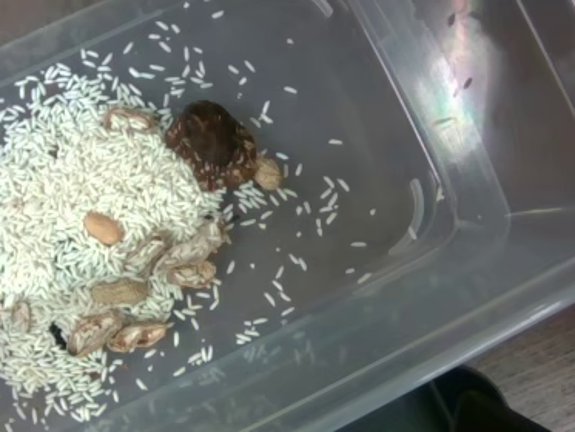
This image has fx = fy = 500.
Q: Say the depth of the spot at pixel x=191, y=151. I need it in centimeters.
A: approx. 22.1 centimeters
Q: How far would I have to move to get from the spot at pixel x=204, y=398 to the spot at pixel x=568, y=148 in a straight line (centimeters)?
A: approx. 17.2 centimeters
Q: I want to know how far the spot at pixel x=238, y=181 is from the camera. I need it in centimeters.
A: approx. 23.3 centimeters
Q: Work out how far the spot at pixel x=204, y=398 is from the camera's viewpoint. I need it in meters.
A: approx. 0.217 meters
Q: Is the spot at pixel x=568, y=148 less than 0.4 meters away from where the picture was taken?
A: yep
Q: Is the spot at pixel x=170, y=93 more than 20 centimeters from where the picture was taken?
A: yep
